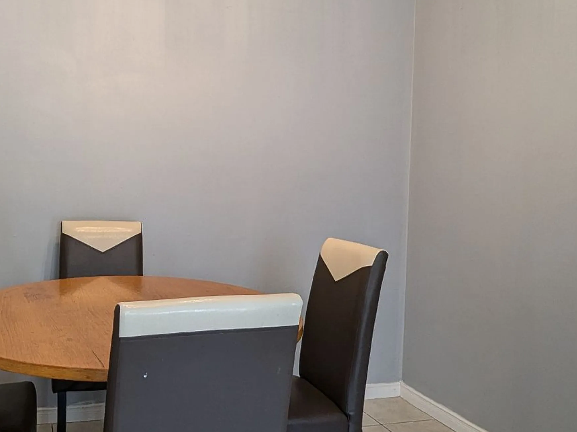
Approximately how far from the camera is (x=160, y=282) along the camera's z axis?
229cm

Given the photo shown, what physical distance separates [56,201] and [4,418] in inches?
51.5

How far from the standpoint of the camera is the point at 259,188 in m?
3.16

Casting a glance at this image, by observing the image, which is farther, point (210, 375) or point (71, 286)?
point (71, 286)

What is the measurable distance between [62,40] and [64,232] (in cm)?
92

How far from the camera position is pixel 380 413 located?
3.27 metres

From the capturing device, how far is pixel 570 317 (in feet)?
8.53

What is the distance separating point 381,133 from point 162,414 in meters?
2.52

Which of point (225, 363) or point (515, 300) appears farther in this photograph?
point (515, 300)

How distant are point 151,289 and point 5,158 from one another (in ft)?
3.49

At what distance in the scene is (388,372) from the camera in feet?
11.7

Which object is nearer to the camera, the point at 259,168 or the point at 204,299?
the point at 204,299

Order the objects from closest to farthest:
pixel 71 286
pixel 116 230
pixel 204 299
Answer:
pixel 204 299 < pixel 71 286 < pixel 116 230

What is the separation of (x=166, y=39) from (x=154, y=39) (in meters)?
0.06

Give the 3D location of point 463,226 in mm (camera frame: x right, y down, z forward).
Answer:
(822, 42, 3133)

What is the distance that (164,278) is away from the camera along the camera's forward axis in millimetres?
2358

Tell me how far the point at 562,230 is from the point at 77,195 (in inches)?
81.6

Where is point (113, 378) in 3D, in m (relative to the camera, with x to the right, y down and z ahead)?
(-0.33, 0.31, 1.12)

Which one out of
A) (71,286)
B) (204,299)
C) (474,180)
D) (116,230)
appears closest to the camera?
(204,299)

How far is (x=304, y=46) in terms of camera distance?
10.5ft

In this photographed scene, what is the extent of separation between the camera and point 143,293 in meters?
2.07

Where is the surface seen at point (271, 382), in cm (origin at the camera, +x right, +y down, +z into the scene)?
(-4, 34, 127)

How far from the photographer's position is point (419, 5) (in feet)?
11.2
